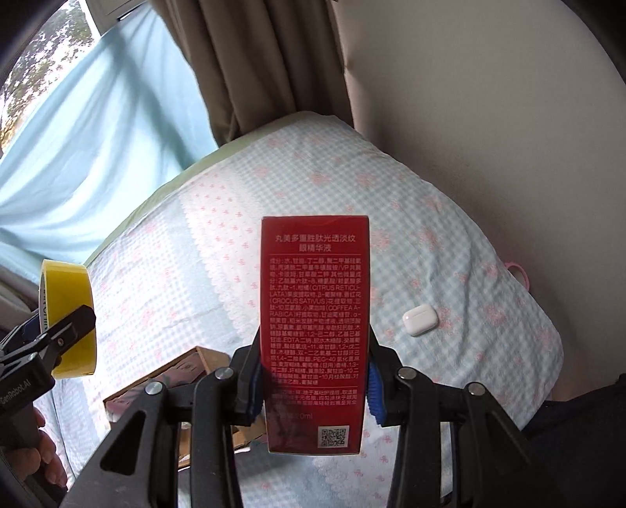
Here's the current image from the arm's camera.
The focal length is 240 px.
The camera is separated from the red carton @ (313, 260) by 9 cm.
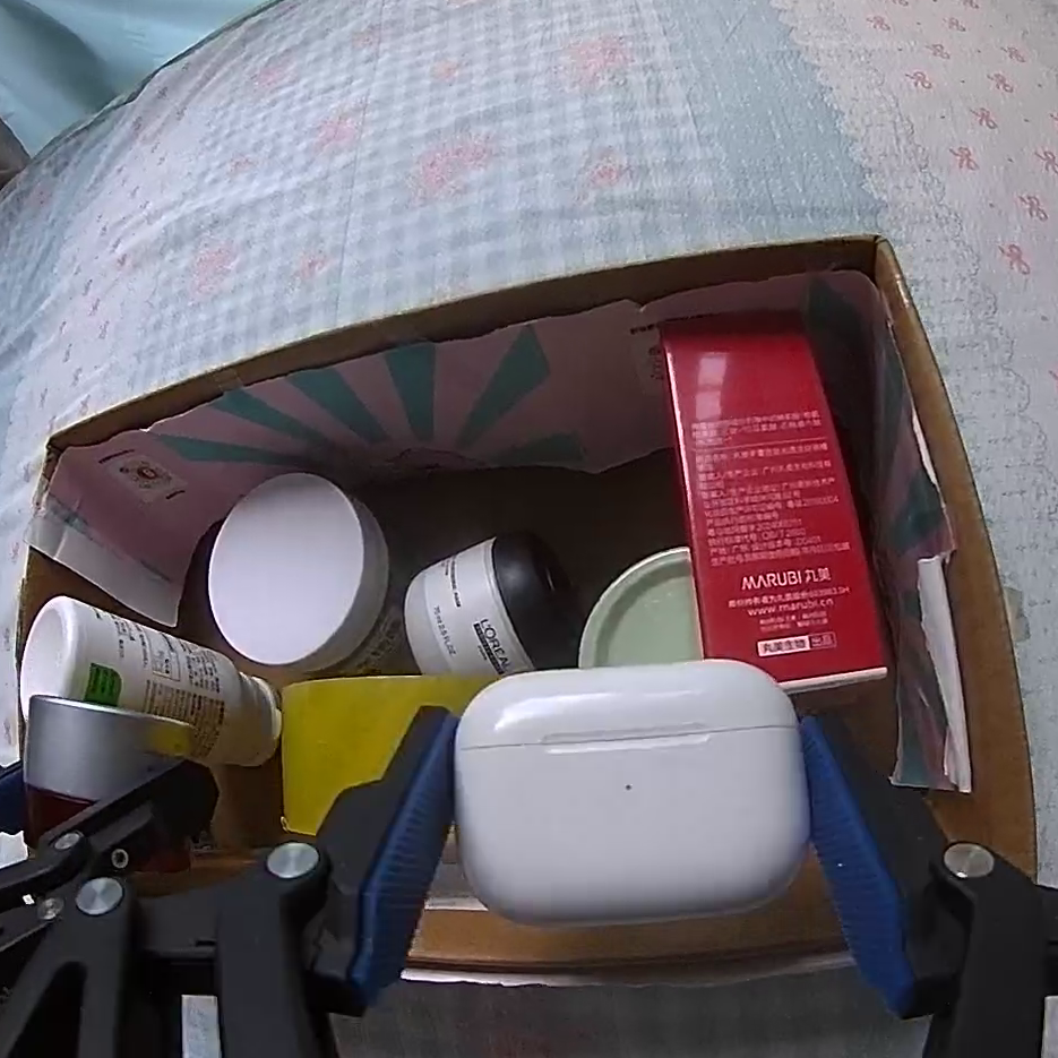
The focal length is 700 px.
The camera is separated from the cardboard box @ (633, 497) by 25 cm.
